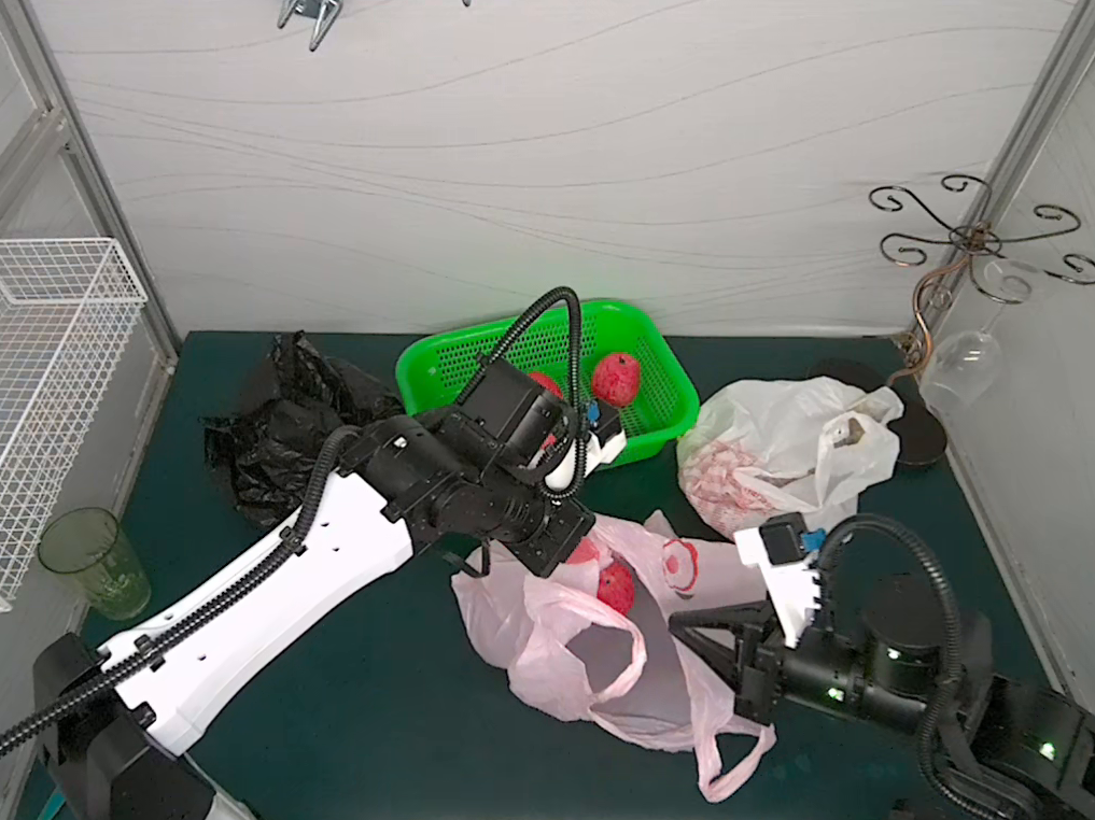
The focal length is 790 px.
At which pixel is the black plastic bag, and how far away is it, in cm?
(299, 410), 97.6 cm
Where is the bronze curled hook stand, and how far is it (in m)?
(1001, 272), 0.831 m
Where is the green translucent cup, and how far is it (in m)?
(81, 542), 0.858 m
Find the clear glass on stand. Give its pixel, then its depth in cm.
(968, 358), 89.2 cm
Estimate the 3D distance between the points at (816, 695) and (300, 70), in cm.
85.8
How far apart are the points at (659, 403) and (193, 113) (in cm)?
71.6
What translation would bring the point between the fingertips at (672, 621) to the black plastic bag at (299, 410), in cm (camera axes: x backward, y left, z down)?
-31.7, 39.9, -17.9
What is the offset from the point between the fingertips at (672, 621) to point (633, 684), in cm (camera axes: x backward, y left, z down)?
5.2, 4.0, 3.5
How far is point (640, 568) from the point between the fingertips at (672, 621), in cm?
8.8
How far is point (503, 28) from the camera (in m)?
0.910
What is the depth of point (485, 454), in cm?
55.4
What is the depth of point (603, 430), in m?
0.651
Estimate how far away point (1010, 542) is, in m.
1.064
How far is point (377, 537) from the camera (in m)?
0.480
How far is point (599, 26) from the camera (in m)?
0.911
